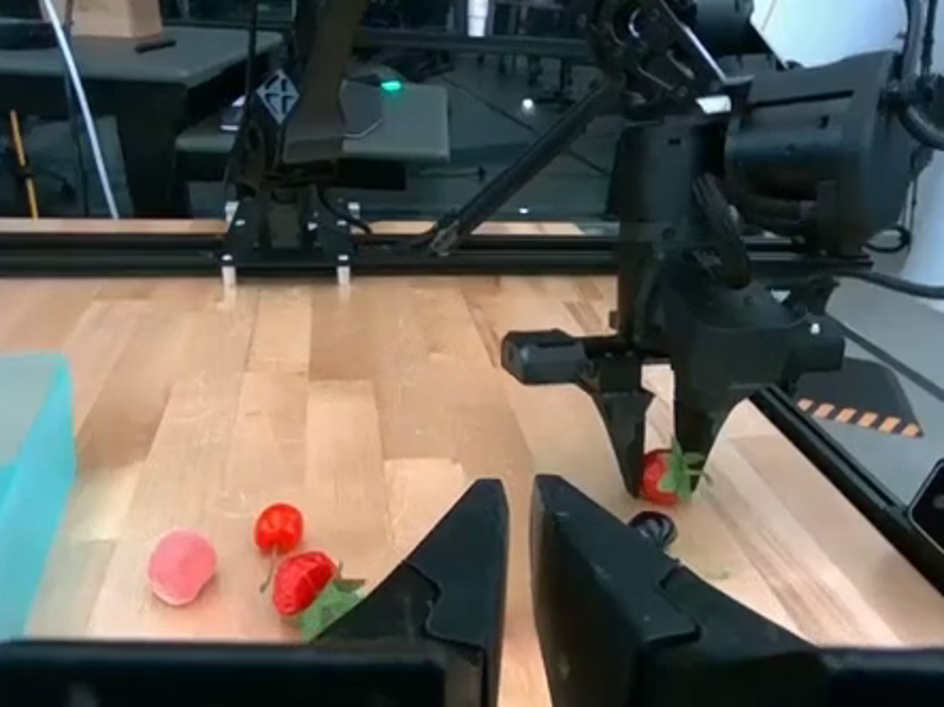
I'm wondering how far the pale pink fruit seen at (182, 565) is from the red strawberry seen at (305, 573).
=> 6.0 centimetres.
